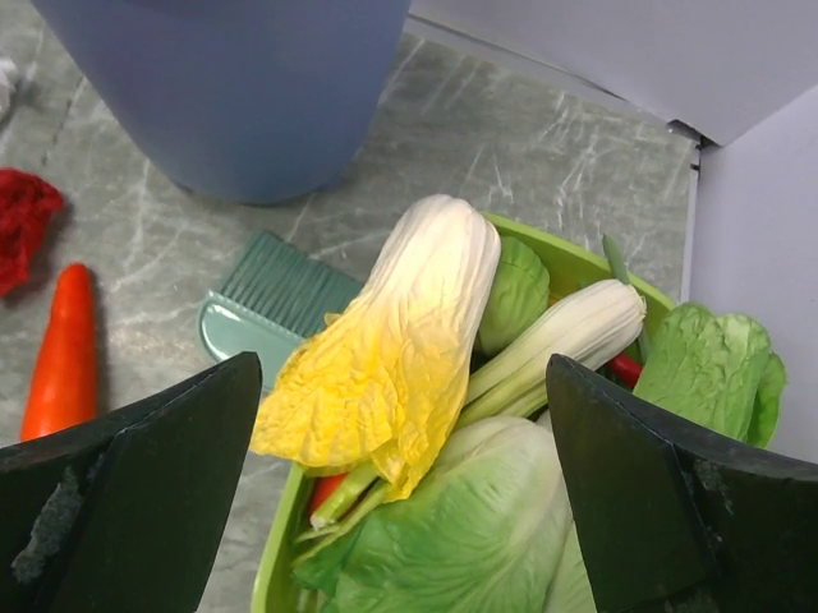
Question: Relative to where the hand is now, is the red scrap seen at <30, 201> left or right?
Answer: left

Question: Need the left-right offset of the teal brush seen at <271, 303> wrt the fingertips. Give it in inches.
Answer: left: 4.7 in

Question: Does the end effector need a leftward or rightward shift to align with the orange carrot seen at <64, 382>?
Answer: left

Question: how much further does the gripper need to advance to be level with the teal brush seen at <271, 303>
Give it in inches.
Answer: around 7.4 in

